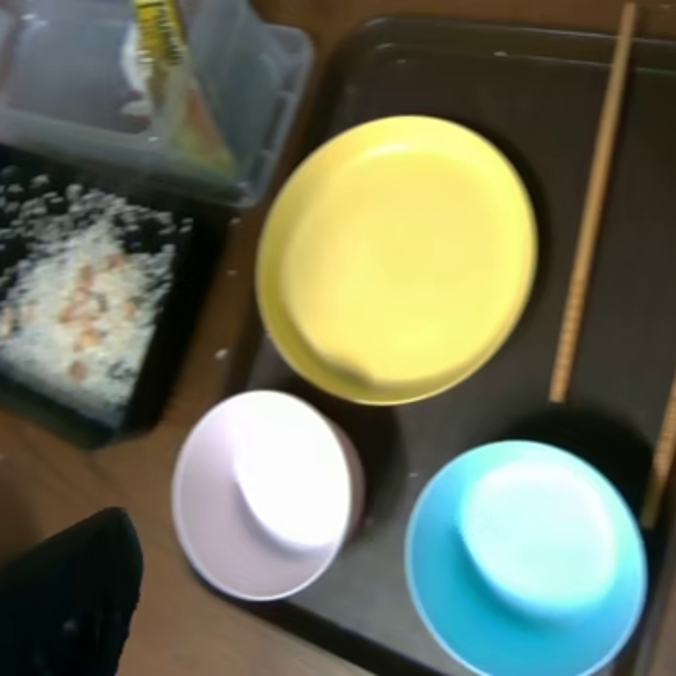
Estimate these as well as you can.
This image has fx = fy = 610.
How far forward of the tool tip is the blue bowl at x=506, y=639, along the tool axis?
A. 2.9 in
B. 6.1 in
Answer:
B
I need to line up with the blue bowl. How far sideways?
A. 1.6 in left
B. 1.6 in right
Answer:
B
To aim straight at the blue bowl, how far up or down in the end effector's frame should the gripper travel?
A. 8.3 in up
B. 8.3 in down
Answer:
B
